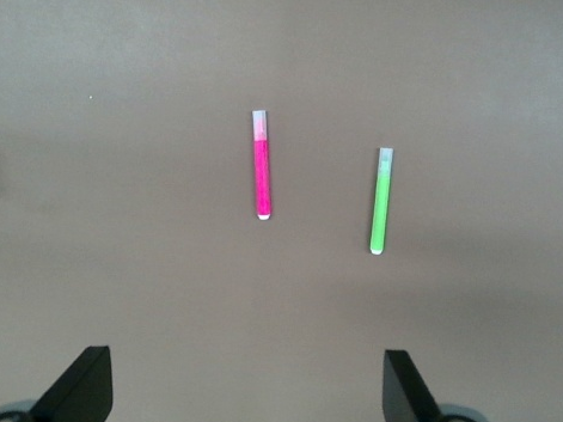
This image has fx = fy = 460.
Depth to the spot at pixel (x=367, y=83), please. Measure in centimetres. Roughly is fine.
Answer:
Around 54 centimetres.
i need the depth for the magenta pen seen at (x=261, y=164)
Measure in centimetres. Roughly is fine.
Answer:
Around 55 centimetres.
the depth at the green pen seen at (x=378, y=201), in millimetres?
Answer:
Around 562 millimetres.
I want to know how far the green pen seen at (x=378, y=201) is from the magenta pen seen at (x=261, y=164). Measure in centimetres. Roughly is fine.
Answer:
Around 15 centimetres.
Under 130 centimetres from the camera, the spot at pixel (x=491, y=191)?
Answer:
Yes.
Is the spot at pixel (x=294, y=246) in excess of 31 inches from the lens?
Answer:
No.
